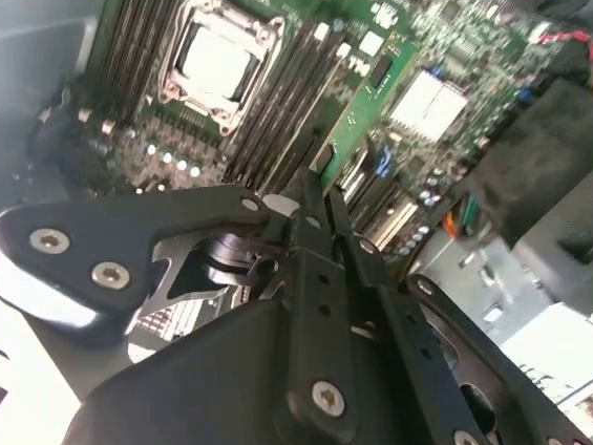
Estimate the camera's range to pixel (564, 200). 236 millimeters
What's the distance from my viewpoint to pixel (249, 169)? 362 millimeters
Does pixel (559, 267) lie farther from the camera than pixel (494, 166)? no
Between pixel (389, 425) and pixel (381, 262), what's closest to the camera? pixel (389, 425)
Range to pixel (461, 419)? 74 millimeters
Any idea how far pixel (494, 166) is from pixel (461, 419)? 267 millimeters
